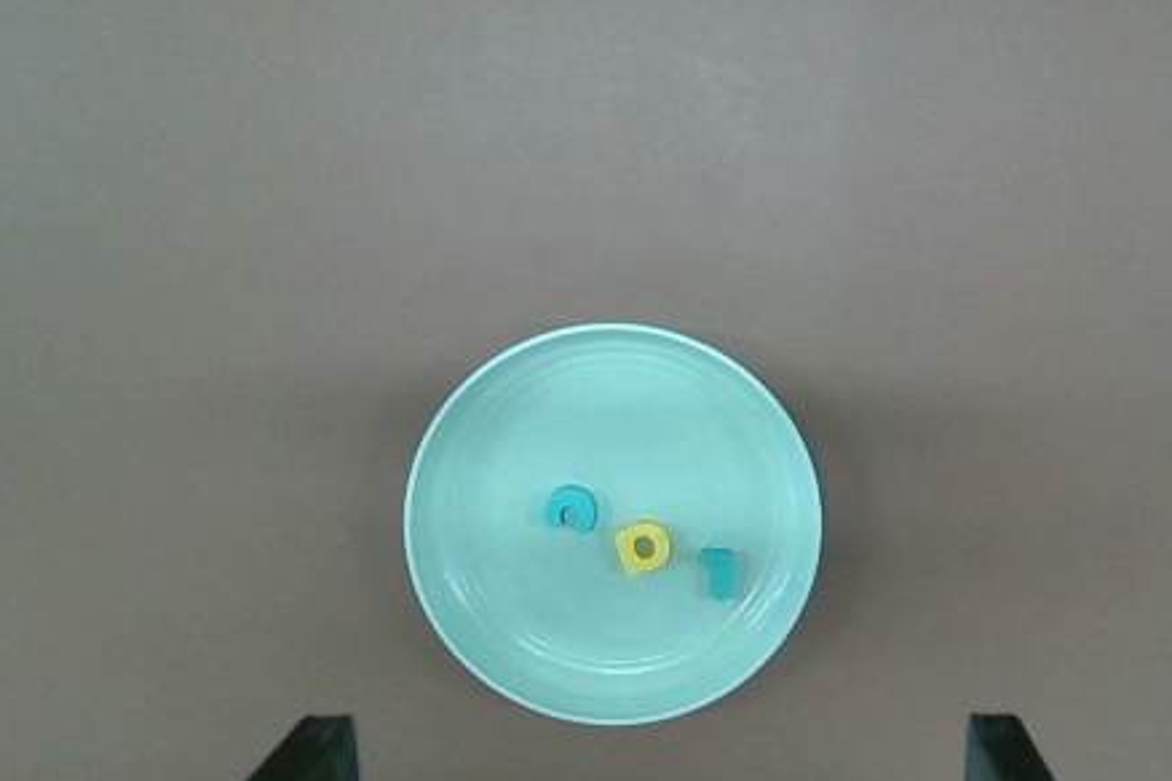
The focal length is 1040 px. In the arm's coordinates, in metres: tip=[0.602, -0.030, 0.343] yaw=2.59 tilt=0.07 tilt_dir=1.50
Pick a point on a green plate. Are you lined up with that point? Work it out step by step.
Green plate: at (466, 576)
Going straight down, the gripper lands at: (686, 369)
Error right in the image ≈ -0.111 m
Error up in the image ≈ -0.100 m
Image right, in the arm's axes = (cos(yaw), sin(yaw)) = (cos(2.59), sin(2.59)) = (-0.852, 0.524)
Image up, in the arm's axes = (-sin(yaw), cos(yaw)) = (-0.524, -0.852)
Move = error right * image right + error up * image up = -0.111 * (-0.852, 0.524) + (-0.100) * (-0.524, -0.852) = (0.147, 0.027) m
Goal = tip + move = (0.602, -0.030) + (0.147, 0.027) = (0.749, -0.003) m
Distance to move = sqrt(0.147^2 + 0.027^2) = 0.149 m
Lined up (within 0.02 m)? 0.149 >= 0.02, so no
